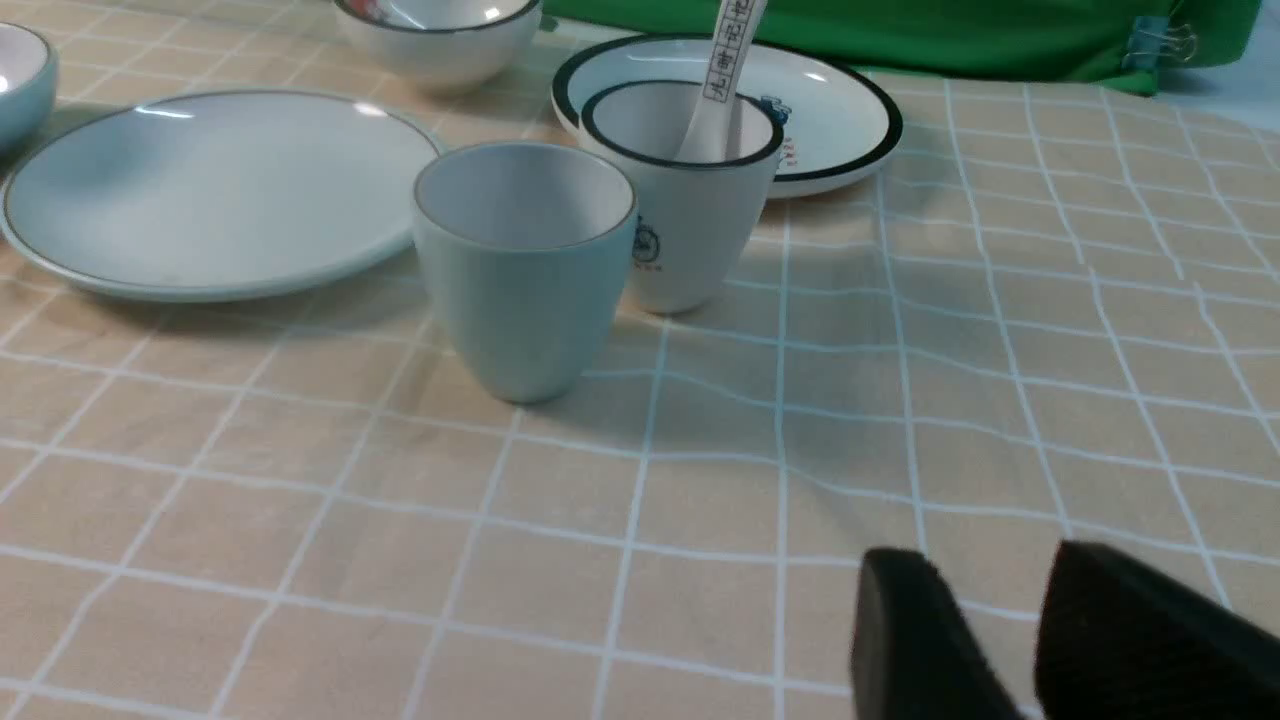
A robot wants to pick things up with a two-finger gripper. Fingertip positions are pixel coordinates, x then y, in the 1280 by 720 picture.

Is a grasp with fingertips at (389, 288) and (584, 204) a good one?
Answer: No

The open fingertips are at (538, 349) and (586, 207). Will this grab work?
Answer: No

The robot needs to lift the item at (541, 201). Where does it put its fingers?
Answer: [[393, 261], [655, 265]]

